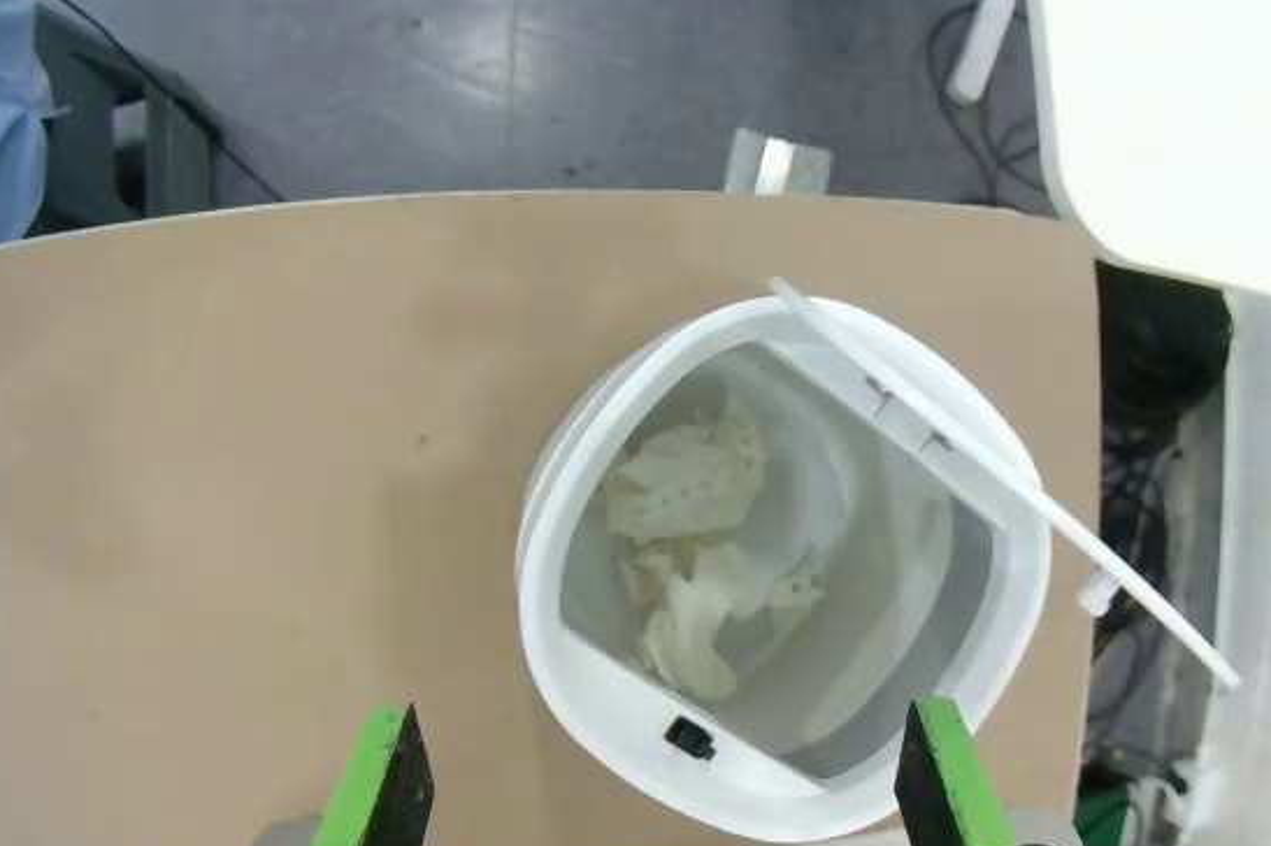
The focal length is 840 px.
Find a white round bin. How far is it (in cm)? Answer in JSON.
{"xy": [925, 545], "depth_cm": 28.1}
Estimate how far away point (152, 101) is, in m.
0.812
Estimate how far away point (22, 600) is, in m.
0.285
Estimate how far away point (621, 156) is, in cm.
117.6
